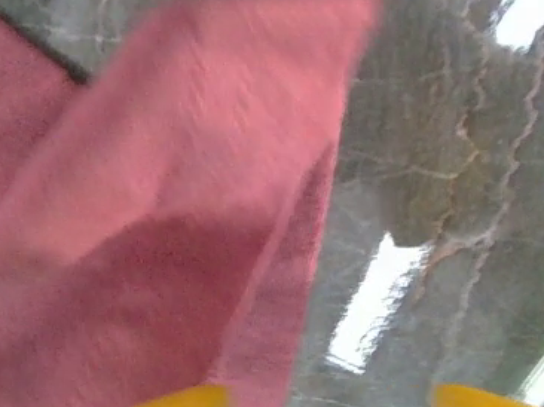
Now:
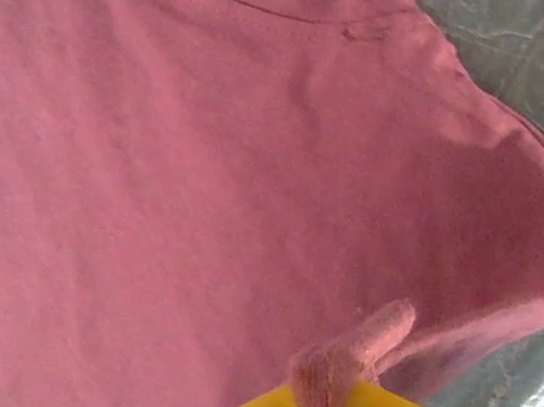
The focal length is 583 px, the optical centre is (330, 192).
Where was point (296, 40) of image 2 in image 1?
out of view
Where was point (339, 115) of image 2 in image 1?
out of view
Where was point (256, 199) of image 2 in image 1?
out of view
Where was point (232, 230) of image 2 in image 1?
out of view
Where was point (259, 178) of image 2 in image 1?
out of view
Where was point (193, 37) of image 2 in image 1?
out of view
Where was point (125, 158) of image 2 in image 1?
out of view
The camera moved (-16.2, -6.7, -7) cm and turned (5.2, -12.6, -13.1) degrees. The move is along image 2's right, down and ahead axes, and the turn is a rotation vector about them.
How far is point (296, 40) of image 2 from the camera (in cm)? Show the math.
In image 1: out of view, so can't triangulate
Depth by eye ≈ 18.4 cm
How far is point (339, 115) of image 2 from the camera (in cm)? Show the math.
In image 1: out of view, so can't triangulate
Depth by eye ≈ 18.9 cm
